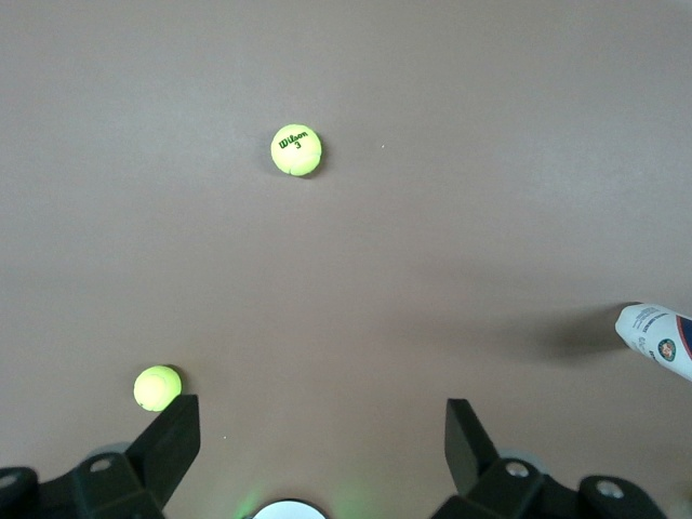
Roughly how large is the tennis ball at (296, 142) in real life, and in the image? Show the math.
Physical size ≈ 6.8 cm
Edges: (296, 124), (296, 175)
Size in the image = 175 - 124 = 51 px
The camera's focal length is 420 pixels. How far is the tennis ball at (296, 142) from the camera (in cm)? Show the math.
Depth = focal length · physical size / size in the image = 420 · 6.8 / 51 = 56.0 cm
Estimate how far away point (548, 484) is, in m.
0.104
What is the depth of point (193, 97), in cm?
61.0
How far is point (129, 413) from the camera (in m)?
0.694
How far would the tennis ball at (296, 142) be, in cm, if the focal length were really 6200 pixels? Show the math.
Depth = focal length · physical size / size in the image = 6200 · 6.8 / 51 = 826.7 cm
